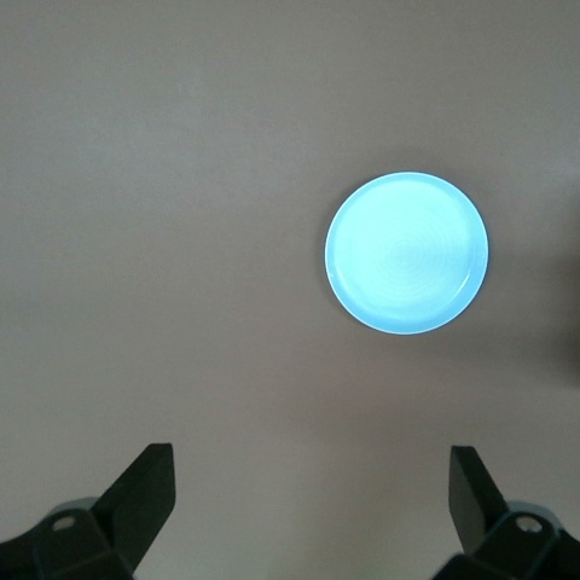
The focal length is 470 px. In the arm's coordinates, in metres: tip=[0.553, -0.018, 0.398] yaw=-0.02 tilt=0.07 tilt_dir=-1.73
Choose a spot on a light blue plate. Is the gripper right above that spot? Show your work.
Light blue plate: at (407, 236)
Going straight down, the gripper lands at: (335, 295)
Gap right in the image ~ 0.086 m
Gap up in the image ~ 0.066 m
Image right, in the arm's axes = (cos(yaw), sin(yaw)) = (cos(-0.02), sin(-0.02)) = (1.000, -0.020)
Image up, in the arm's axes = (-sin(yaw), cos(yaw)) = (0.020, 1.000)
Move = gap right * image right + gap up * image up = 0.086 * (1.000, -0.020) + 0.066 * (0.020, 1.000) = (0.087, 0.064) m
New position = tip + move = (0.553, -0.018) + (0.087, 0.064) = (0.640, 0.046) m
Distance to move = sqrt(0.087**2 + 0.064**2) = 0.108 m
Lined up (within 0.02 m)? 0.108 >= 0.02, so no
